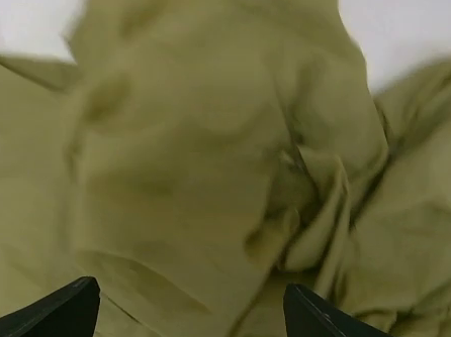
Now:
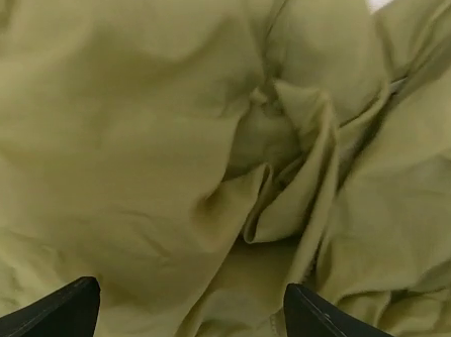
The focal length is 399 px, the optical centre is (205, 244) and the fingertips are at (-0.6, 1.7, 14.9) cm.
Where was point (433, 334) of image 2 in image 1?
out of view
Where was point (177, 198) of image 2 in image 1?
[229, 232]
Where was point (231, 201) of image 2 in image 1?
[268, 236]
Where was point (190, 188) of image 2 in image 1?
[239, 225]
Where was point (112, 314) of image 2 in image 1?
[171, 325]
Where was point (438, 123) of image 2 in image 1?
[424, 179]
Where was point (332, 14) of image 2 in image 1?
[341, 99]
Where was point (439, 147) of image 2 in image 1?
[426, 197]
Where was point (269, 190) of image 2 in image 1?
[296, 229]
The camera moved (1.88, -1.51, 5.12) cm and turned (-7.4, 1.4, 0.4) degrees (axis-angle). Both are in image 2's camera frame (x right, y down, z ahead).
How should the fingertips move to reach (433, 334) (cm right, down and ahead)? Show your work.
Match in image 1: out of view, so can't triangulate
Depth by eye ≈ 19.6 cm
Right of the camera = (x - centre x) × depth / focal length = (433 - 205) × 19.6 / 399 = 11.2 cm
Down from the camera = (y - centre y) × depth / focal length = (334 - 244) × 19.6 / 399 = 4.4 cm
From the fingertips = (right, down, depth) - fingertips = (11.2, 4.4, 19.6) - (-0.6, 1.7, 14.9) = (11.8, 2.7, 4.7) cm
Between the fingers? no
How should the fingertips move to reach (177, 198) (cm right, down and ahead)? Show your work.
Match in image 1: (229, 232)
Lens distortion: small
Corrected for the turn = (229, 232) rotated by (7.4, -1.4, -0.4) degrees = (219, 180)
Shift in x = 219 - 177 = 42 px
Pixels from centre = 219 - 205 = 14 px
Depth = (focal length × move right - pixels from centre × move ahead) / shift = (399 × 1.88 - 14 × 5.12) / 42 = (750.12 - 71.68) / 42 = 678.44 / 42 = 16.2 cm
Right of the camera = (x - centre x) × depth / focal length = (177 - 205) × 16.2 / 399 = -1.1 cm
Down from the camera = (y - centre y) × depth / focal length = (198 - 244) × 16.2 / 399 = -1.9 cm
From the fingertips = (right, down, depth) - fingertips = (-1.1, -1.9, 16.2) - (-0.6, 1.7, 14.9) = (-0.5, -3.6, 1.3) cm
Between the fingers? no
